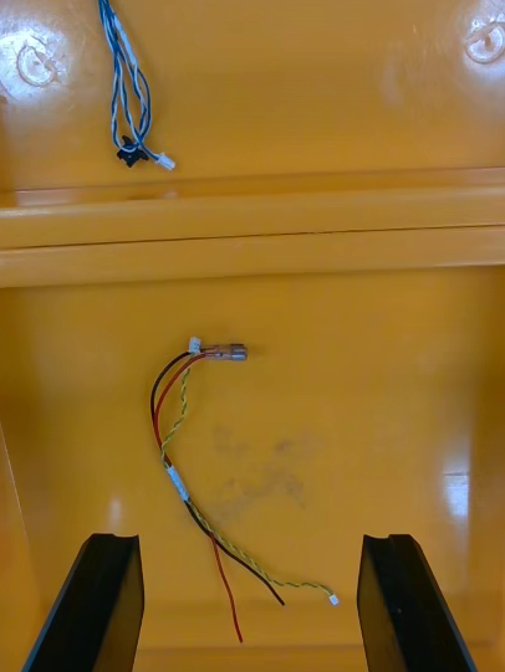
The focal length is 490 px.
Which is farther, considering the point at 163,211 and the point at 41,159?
the point at 41,159

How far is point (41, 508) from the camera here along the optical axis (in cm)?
30.4

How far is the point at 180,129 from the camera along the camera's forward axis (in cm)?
22.8

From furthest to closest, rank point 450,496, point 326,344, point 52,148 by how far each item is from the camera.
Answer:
point 450,496 > point 326,344 > point 52,148

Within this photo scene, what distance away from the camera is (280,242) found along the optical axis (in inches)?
7.21

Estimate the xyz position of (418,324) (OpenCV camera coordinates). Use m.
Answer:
(0.088, -0.006, 0.261)

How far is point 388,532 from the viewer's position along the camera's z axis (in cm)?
30.7

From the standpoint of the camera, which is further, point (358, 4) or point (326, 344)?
point (326, 344)

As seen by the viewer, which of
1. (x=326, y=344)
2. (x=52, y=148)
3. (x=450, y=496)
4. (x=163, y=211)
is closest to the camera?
(x=163, y=211)

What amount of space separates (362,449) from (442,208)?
0.157 m

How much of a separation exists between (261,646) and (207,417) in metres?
0.175

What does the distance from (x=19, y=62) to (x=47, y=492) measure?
0.236m

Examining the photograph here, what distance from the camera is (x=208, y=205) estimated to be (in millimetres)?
179

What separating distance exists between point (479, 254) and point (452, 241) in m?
0.012

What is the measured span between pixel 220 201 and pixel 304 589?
0.260 metres

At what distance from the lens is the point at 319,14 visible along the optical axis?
21.1 centimetres

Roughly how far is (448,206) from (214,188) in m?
0.105

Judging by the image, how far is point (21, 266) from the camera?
7.38 inches

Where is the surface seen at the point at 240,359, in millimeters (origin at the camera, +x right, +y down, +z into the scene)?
(-6, 12, 266)

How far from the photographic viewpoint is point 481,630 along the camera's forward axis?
0.331m

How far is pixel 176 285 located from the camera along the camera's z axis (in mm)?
255

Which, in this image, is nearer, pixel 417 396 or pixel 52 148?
pixel 52 148

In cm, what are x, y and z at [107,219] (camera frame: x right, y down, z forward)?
(-5.4, -4.4, 18.1)
